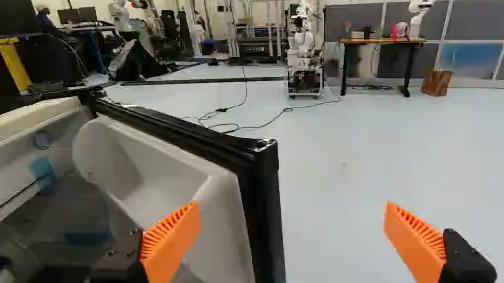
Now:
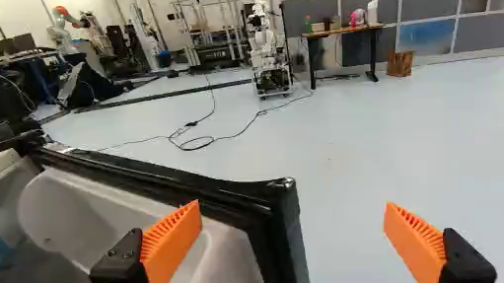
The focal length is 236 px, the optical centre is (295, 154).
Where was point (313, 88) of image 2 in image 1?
[343, 94]
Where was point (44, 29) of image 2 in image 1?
[107, 4]
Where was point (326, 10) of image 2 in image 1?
[369, 19]
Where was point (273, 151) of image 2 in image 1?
[292, 147]
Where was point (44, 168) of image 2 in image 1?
[97, 115]
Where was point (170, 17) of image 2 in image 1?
[219, 8]
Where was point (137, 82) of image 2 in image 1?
[180, 65]
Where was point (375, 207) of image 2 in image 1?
[379, 216]
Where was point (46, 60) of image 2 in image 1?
[104, 33]
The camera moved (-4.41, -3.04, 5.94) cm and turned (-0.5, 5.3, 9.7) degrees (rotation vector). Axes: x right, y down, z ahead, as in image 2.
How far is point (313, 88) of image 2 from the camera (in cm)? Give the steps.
Match in image 1: (343, 94)
Lens distortion: small
Without the rotation = (343, 94) rotated by (0.5, -5.3, -9.7) degrees = (310, 87)
Disparity in x = 310 − 313 = -3 px, too small to triangulate
Estimated depth ≈ 345.7 cm
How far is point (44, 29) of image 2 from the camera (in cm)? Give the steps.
Match in image 1: (107, 4)
Lens distortion: too large to triangulate
Estimated depth ≈ 579.3 cm
